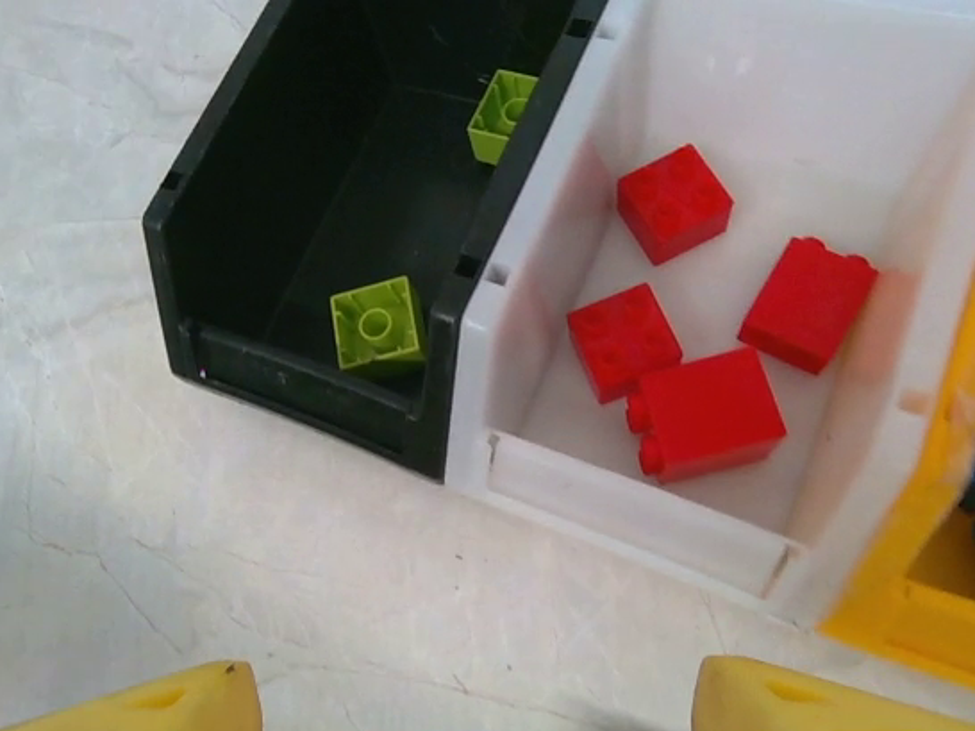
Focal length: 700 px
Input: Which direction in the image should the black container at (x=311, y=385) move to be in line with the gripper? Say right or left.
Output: Right
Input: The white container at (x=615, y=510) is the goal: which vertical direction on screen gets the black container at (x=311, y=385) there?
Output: Down
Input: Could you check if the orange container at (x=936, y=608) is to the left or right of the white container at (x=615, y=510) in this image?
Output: Right
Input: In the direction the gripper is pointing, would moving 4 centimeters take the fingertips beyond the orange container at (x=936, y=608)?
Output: No
